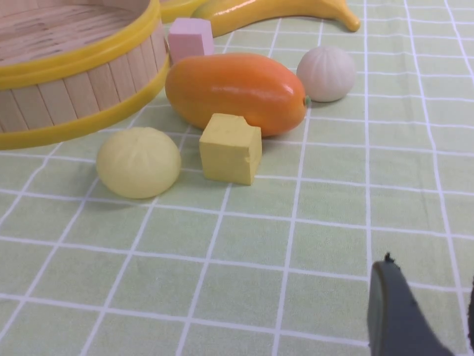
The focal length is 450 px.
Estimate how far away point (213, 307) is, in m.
0.242
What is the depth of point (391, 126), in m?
0.352
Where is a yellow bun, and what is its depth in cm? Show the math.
Position in the image: (138, 161)
Opposite edges: (96, 163), (181, 163)
Size in the image = 181 - 96 = 85 px
True size ≈ 5.5 cm
Distance from the camera = focal length × true size / size in the image = 450 × 5.5 / 85 = 29.1 cm
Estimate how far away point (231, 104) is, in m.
0.319
